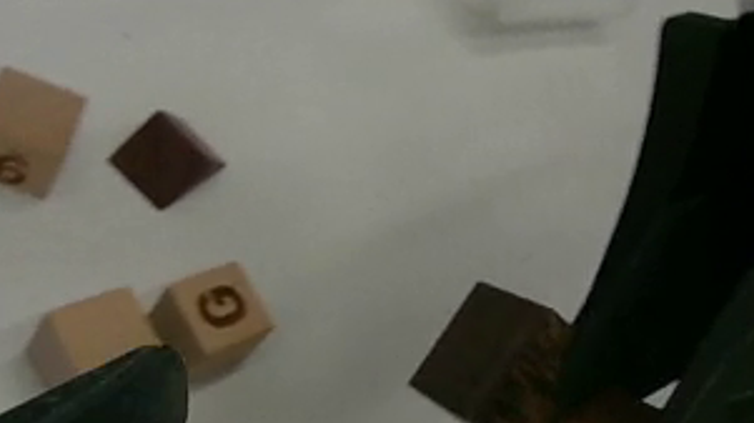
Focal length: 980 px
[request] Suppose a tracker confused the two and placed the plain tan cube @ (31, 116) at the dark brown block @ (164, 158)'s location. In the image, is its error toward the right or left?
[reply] right
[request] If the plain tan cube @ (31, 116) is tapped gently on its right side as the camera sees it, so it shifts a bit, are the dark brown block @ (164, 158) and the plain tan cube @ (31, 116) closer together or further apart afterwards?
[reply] further apart
